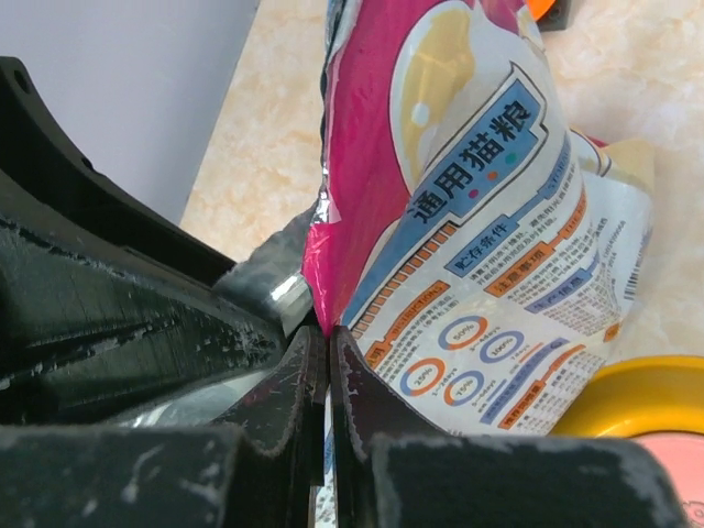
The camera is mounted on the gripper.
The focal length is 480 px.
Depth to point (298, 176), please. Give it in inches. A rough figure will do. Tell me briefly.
In camera coordinates, point (298, 176) has a depth of 20 inches.
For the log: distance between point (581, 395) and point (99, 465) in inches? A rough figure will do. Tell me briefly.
From point (581, 395) to point (99, 465) it is 15 inches.
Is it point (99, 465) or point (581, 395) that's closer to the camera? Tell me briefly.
From the camera's viewpoint, the closer of point (99, 465) and point (581, 395) is point (99, 465).
